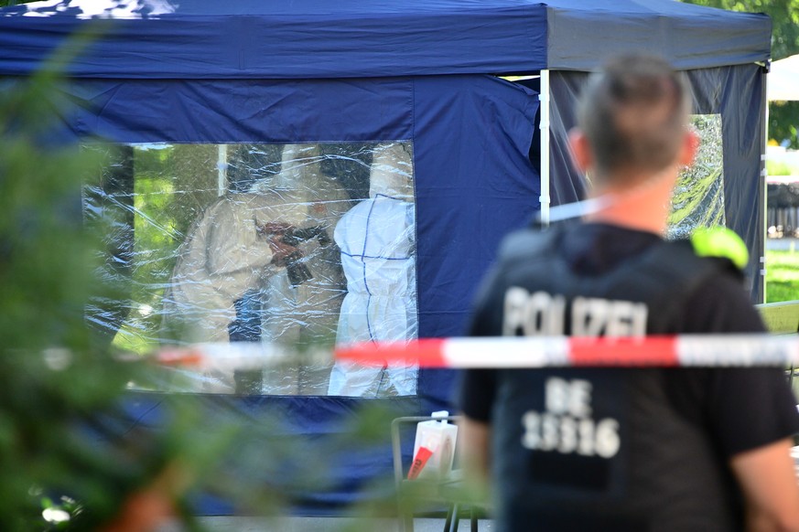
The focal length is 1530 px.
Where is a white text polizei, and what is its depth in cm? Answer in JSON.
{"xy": [583, 315], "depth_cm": 335.7}
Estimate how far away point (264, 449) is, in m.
2.93
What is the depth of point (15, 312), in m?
2.87
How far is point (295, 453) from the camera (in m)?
2.94
